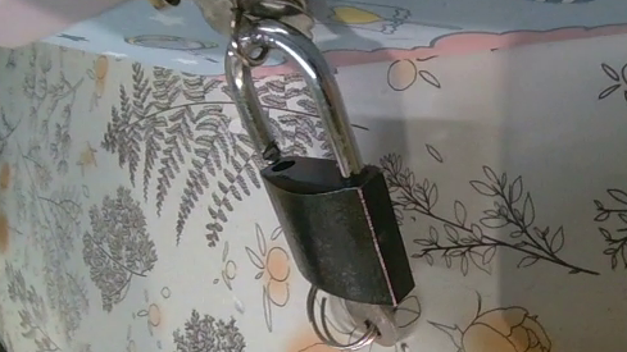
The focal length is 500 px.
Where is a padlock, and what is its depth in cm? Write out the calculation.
Pixel: (332, 202)
Endpoints: (260, 21), (373, 304)
Apparent span = √((373 − 260)² + (304 − 21)²) = 305 px
Actual span ≈ 5.7 cm
Depth = focal length × actual span / apparent span = 500 × 5.7 / 305 = 9.3 cm
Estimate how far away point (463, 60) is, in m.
0.11
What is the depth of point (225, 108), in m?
0.17
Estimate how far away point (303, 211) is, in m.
0.10
